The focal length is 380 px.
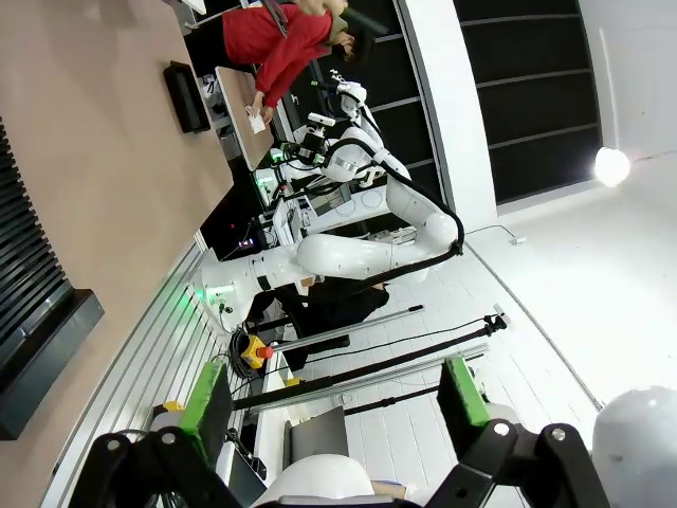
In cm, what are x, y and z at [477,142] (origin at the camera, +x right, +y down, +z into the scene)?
(185.7, -155.9, 469.8)

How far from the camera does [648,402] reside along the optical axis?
1.114ft

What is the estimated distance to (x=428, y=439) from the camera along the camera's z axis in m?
2.74

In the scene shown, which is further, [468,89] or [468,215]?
[468,215]

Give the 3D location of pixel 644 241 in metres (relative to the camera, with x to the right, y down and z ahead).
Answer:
(3.769, -0.221, 3.623)

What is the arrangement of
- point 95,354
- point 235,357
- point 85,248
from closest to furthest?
1. point 95,354
2. point 85,248
3. point 235,357

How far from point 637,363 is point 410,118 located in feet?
12.75

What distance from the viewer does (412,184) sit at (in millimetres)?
1087

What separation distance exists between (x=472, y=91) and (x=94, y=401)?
501.8cm

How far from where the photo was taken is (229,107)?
69.85 inches

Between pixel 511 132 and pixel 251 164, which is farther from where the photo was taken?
pixel 511 132

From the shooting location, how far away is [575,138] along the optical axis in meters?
4.88

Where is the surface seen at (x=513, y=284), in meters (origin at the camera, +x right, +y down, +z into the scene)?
(1.940, 0.269, 3.923)

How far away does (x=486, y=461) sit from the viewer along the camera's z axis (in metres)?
0.08

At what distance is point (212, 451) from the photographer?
0.11 meters

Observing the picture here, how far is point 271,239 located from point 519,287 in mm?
2872

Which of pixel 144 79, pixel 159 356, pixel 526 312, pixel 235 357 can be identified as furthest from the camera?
pixel 526 312

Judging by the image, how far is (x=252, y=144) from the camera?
206.9 cm

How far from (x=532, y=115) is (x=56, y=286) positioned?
5.78 meters

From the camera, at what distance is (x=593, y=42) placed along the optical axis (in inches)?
159.90

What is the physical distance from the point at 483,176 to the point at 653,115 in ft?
8.79

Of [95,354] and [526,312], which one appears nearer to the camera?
[95,354]

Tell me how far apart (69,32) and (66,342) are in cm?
45.1
